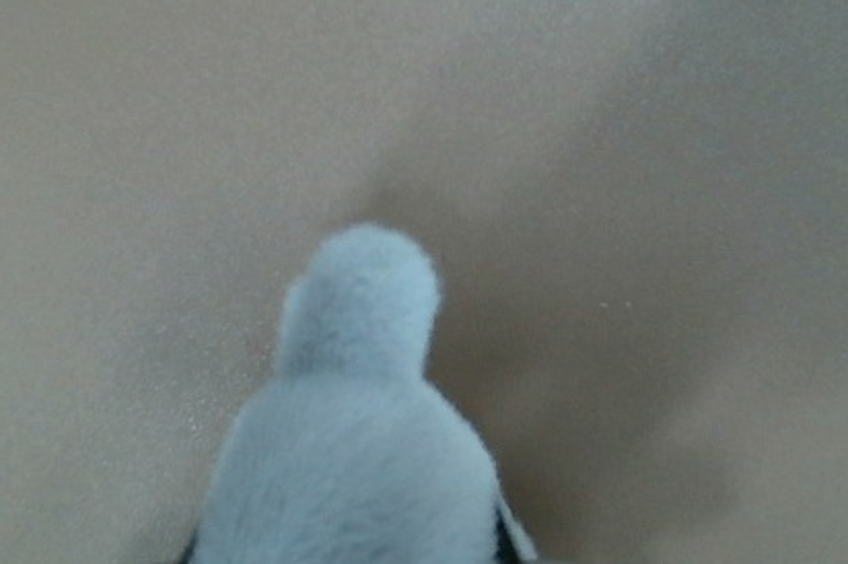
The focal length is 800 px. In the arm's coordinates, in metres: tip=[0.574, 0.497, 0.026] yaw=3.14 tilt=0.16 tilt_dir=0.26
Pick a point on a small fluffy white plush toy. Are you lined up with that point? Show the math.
Small fluffy white plush toy: pixel (348, 497)
Going straight down, the gripper lands at: (380, 466)
Error right in the picture ≈ 0.008 m (measured parallel to the ground, though from here the point appears left of the landing spot)
Error up in the picture ≈ 0.027 m (measured parallel to the ground, though from here the point appears below the landing spot)
Picture right, in the arm's axes = (cos(yaw), sin(yaw)) = (cos(3.14), sin(3.14)) = (-1.000, 0.002)
Picture up, in the arm's axes = (-sin(yaw), cos(yaw)) = (-0.002, -1.000)
Move = error right × picture right + error up × picture up = 0.008 × (-1.000, 0.002) + 0.027 × (-0.002, -1.000) = (-0.008, -0.027) m
New position = tip + move = (0.574, 0.497) + (-0.008, -0.027) = (0.566, 0.470) m
Distance to move = √((-0.008)² + (-0.027)²) = 0.028 m
Lined up (within 0.02 m)? 0.028 ≥ 0.02, so no
